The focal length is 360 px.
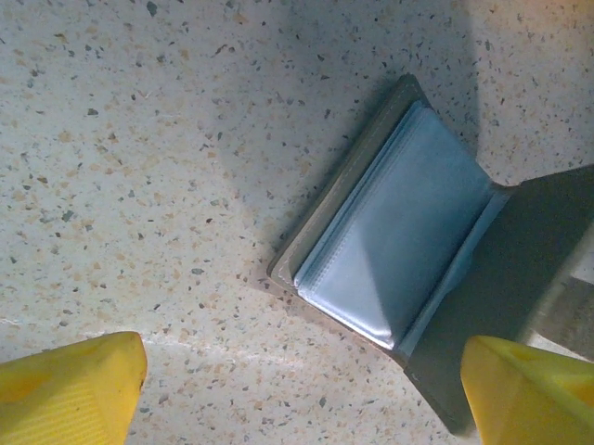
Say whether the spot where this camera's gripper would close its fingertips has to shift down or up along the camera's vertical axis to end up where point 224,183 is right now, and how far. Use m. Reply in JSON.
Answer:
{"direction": "up", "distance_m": 0.049}

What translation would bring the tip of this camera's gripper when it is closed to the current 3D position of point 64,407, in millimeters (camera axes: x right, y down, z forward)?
(-43, -1, -29)

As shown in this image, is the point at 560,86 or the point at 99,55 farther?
the point at 560,86

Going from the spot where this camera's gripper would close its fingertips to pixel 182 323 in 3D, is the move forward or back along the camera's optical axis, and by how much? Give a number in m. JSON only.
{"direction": "forward", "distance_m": 0.046}

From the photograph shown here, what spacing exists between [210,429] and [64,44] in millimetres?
152

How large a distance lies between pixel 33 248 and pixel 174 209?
0.046 m

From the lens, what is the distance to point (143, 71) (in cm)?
12.1

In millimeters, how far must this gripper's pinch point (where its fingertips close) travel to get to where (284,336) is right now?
67

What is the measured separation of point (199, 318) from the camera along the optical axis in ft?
0.464

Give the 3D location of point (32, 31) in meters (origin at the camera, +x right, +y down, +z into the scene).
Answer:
(-0.080, -0.057, 0.108)

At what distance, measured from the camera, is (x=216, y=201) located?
0.451 ft

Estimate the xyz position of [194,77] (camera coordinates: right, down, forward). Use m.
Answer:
(-0.036, -0.051, 0.128)

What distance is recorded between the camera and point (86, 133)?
0.118 metres

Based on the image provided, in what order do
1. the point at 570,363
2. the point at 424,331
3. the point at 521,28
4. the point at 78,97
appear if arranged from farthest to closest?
the point at 521,28 → the point at 424,331 → the point at 78,97 → the point at 570,363

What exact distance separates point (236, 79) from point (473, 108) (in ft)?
0.398

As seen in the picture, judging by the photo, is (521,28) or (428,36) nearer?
(428,36)

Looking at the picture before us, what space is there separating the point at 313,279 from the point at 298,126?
0.062 meters

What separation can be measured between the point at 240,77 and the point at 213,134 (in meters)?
0.024

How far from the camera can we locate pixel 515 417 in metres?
0.072

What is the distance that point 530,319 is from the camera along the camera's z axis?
11.9cm

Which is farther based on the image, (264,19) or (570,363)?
(264,19)

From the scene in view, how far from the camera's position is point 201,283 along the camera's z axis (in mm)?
140

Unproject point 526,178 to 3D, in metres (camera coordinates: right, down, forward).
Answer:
(0.131, -0.025, 0.204)

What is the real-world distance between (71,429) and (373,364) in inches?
5.62

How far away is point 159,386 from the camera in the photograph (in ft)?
0.457

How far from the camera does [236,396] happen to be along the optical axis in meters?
0.153

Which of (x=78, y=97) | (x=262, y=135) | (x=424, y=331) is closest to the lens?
(x=78, y=97)
